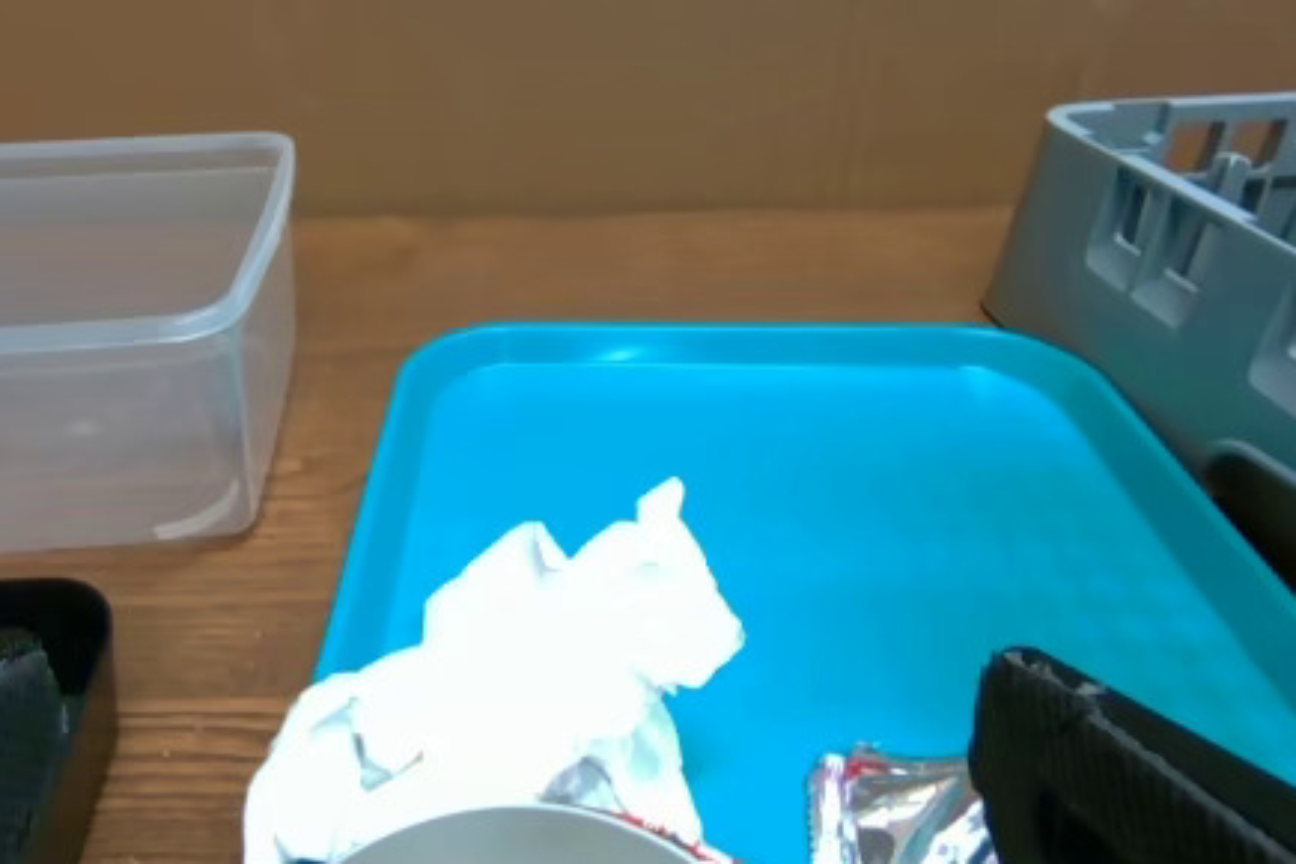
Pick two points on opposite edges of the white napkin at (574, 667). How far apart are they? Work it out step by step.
Real size ≈ 11.3 cm
Opposite edges: (313, 686), (732, 656)
Size in the image = √((732 − 313)² + (686 − 656)²) = 420 px
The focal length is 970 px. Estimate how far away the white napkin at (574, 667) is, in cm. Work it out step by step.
Distance = focal length × real size ÷ size in the image = 970 × 11.3 ÷ 420 = 26.1 cm
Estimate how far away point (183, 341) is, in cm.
30.3
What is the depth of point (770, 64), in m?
0.582
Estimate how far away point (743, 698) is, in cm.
29.2
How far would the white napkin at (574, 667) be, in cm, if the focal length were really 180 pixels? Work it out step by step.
Distance = focal length × real size ÷ size in the image = 180 × 11.3 ÷ 420 = 4.8 cm
